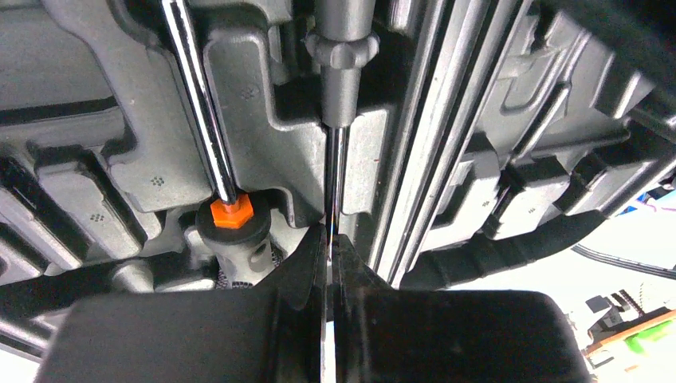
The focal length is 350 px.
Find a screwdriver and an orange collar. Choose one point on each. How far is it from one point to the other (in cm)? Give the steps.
Screwdriver: pixel (336, 171), depth ≈ 10.1 cm
Orange collar: pixel (230, 215), depth ≈ 9.8 cm
Offset in the image plane ≈ 3.3 cm
Depth offset = 10.1 - 9.8 = 0.3 cm
Distance = √(offset in the image plane² + depth offset²) = √(3.3² + 0.3²) = 3.3 cm
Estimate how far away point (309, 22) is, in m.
0.081
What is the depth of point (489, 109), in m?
0.113
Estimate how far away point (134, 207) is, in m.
0.099
